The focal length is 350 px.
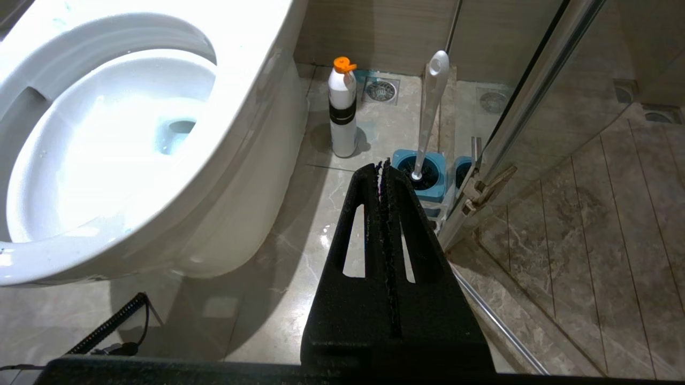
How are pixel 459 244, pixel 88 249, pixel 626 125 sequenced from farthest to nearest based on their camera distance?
pixel 626 125 > pixel 459 244 > pixel 88 249

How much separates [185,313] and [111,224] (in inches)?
17.03

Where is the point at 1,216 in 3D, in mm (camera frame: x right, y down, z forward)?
(-425, 28, 422)

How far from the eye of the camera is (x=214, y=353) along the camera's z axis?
26.07 inches

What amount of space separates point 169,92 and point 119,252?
0.365m

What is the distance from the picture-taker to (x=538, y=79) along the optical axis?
291 millimetres

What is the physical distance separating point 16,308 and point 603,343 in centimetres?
119.2

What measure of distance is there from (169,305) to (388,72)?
841mm

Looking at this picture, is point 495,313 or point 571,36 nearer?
point 571,36

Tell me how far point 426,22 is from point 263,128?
0.566 m

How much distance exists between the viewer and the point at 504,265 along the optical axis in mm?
716

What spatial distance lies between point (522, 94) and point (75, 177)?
0.618 metres

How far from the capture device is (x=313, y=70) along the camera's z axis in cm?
104.1

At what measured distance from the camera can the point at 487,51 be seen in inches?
33.42

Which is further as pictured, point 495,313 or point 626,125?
point 626,125

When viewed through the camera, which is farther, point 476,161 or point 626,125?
point 626,125

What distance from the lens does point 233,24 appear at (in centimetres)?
49.9

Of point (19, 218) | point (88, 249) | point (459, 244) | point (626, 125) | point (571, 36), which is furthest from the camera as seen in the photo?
point (626, 125)

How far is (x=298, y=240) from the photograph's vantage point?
0.778 meters

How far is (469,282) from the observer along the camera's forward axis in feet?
2.232

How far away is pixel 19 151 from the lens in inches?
18.59

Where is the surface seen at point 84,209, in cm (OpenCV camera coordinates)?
(-38.4, 2.4, 50.3)

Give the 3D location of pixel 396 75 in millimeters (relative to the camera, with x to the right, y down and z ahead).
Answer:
(158, -355, 1028)
